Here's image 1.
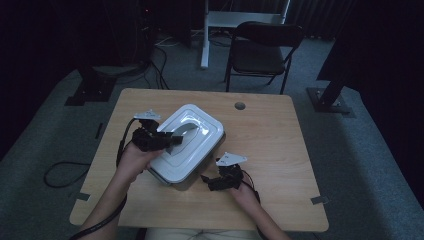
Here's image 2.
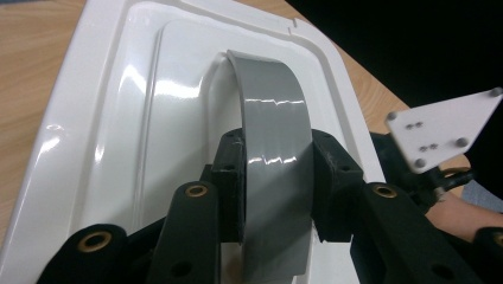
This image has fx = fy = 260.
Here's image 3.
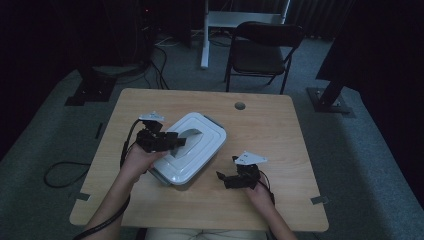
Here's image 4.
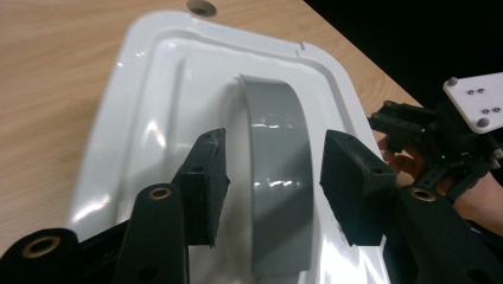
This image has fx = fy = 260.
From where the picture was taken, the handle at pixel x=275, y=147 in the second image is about 89 millimeters away.
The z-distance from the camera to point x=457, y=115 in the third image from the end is 198 millimeters.
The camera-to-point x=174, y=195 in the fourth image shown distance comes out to 68 millimeters.
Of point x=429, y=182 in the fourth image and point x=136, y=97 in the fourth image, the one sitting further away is point x=429, y=182 in the fourth image.
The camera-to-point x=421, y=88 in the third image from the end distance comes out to 659 millimeters.
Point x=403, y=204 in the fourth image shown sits 66 millimeters from the camera.
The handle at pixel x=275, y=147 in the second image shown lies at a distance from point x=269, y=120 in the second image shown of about 11 millimeters.
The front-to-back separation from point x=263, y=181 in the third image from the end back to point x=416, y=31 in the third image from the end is 509 millimeters.
